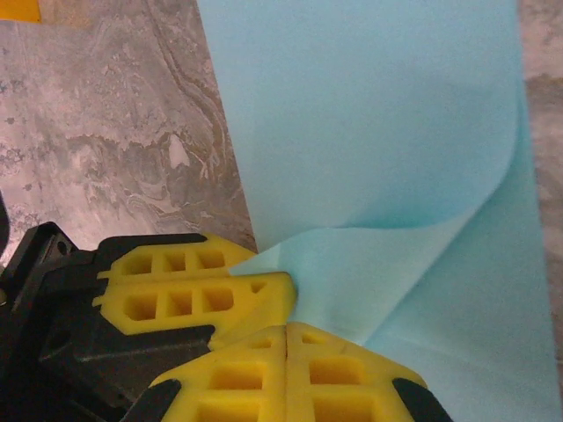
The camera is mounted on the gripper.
1. What is the distance between the spot at (437, 160) and the spot at (226, 15), measured point to point, in millimetres?
It's about 96 mm.
2. Could you estimate how far the spot at (18, 80) is from the camera, in millimetres?
Roughly 502 mm from the viewpoint.
3. How far from the camera would you say the spot at (55, 87) is, in millimetres?
The depth is 343 mm.
4. Please identify which of the spot at (91, 130) and the spot at (437, 160) is nearest the camera.
the spot at (437, 160)
5. What is the depth value of the spot at (226, 15), in millimetres?
Around 128 mm.
6. what depth is the spot at (342, 220) at
Report lengths in millimetres.
That's 111 mm.
7. What's the camera's distance to the spot at (75, 90), in millimetres?
Around 296 mm.
8. What is the distance between the spot at (75, 90) and the spot at (55, 87), measured point to point, in millimetres?
Looks like 71 mm.
